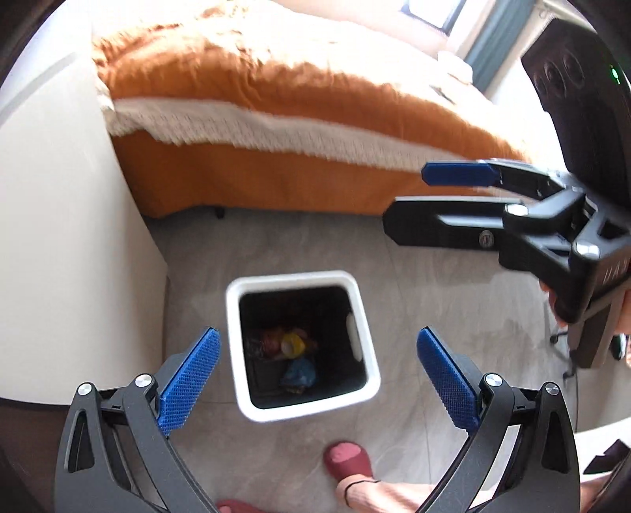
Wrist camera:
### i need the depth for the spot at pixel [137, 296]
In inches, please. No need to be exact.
14 in

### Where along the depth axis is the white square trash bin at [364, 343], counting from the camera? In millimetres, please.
358 mm

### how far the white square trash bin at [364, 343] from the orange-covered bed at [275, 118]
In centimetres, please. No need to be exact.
42 cm

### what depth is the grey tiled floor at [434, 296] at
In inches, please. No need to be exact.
31 in

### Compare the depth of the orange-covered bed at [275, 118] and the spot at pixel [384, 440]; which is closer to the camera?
the orange-covered bed at [275, 118]

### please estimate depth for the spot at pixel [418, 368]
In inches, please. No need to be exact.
26 in

